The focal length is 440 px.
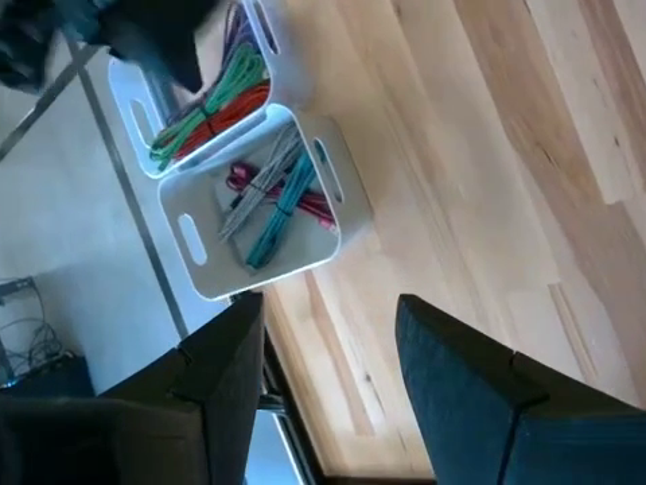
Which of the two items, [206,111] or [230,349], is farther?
[206,111]

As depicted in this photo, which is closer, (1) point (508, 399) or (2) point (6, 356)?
(1) point (508, 399)

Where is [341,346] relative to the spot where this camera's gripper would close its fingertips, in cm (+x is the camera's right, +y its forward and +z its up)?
(1.6, 36.8, -9.4)

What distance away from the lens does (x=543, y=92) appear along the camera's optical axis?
33.3 cm

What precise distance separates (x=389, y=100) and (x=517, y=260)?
17.5 centimetres

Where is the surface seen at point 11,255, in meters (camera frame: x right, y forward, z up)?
(-2.100, 2.785, -0.086)

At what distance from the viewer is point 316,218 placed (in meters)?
0.443

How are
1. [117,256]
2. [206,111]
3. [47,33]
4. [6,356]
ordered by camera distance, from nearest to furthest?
[47,33] → [206,111] → [117,256] → [6,356]

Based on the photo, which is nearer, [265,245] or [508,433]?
[508,433]

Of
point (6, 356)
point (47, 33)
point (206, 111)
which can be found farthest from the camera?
point (6, 356)

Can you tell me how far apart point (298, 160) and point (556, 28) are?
232 mm

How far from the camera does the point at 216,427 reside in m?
0.061

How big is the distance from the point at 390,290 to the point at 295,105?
0.648 ft

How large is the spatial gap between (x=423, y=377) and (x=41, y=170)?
285.5cm

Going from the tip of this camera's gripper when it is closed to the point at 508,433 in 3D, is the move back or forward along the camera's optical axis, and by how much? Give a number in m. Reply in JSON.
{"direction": "back", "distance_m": 0.047}

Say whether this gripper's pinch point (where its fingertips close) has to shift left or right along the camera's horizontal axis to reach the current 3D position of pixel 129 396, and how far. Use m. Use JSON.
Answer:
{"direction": "left", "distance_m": 0.030}

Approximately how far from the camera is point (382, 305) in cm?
44.0

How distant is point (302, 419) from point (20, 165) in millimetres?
2743

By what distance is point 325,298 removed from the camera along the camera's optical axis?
1.556 feet

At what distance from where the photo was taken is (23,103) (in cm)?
234.7

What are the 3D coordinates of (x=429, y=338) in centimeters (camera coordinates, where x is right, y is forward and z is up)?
(2.1, 8.6, -1.9)

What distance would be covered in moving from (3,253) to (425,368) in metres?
3.552

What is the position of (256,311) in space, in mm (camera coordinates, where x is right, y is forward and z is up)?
(-14, 93, -15)

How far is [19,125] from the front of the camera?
2.414m

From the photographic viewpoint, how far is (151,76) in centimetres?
49.8

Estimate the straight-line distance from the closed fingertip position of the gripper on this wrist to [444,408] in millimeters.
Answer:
36

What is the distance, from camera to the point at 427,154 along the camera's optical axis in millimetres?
386
